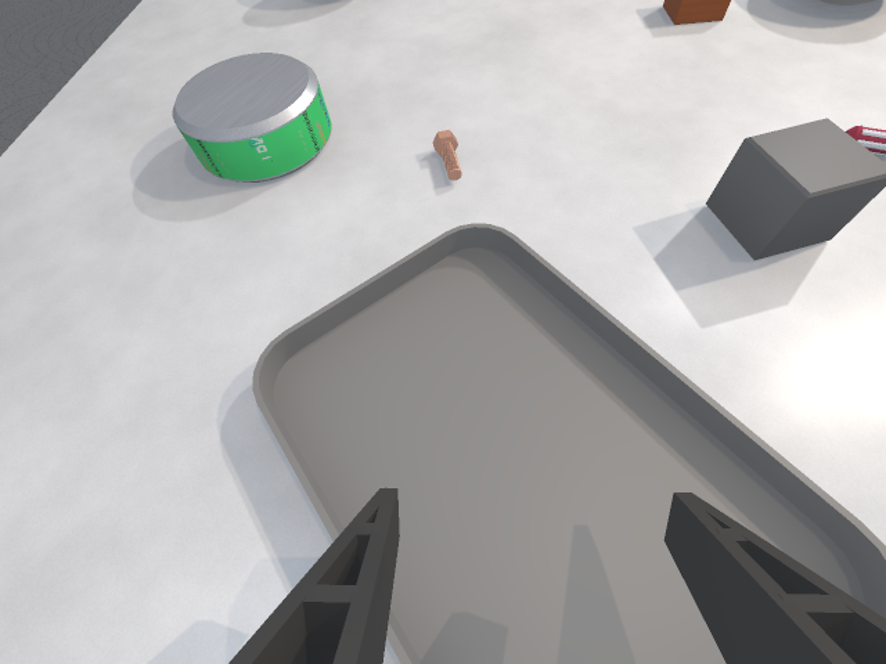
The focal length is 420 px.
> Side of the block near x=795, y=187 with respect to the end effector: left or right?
Right.
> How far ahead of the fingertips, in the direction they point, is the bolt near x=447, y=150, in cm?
Approx. 17.5 cm.
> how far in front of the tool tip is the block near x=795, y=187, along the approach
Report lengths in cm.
Approx. 9.6 cm.
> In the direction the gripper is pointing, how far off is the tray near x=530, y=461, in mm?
Approx. 48 mm.
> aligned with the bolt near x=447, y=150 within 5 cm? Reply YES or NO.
NO.
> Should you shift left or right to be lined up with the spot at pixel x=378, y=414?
Left.
